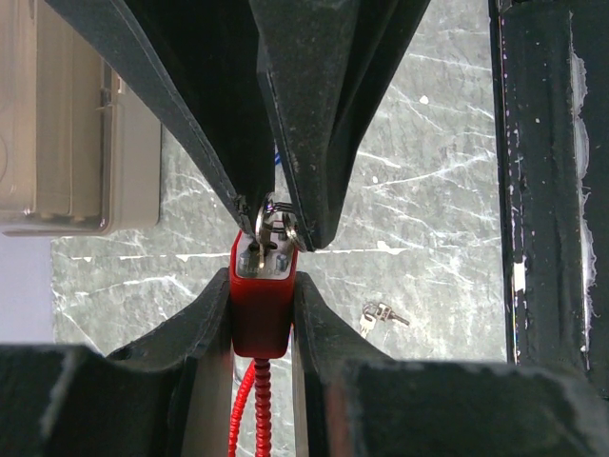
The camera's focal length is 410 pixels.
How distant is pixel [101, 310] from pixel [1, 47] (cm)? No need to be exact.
40

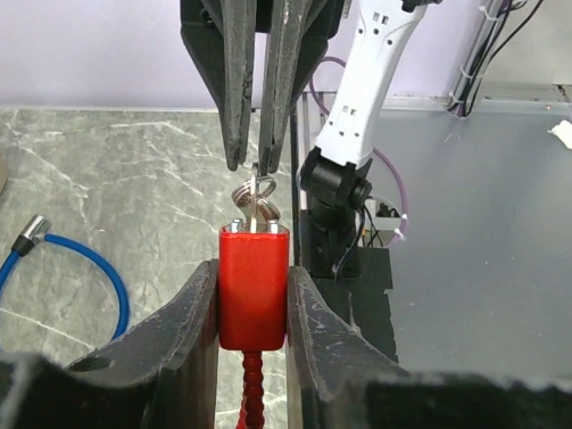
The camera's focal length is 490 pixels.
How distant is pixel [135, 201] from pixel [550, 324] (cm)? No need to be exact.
61

